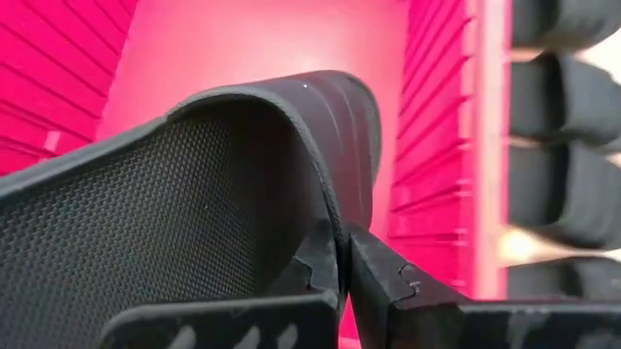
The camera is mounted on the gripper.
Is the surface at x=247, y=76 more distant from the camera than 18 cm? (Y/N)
Y
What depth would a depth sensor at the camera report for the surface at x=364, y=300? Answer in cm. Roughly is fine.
About 8 cm
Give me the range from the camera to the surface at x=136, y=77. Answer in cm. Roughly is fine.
About 42 cm
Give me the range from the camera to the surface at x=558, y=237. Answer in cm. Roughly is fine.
About 35 cm
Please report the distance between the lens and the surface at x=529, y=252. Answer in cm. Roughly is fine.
About 38 cm
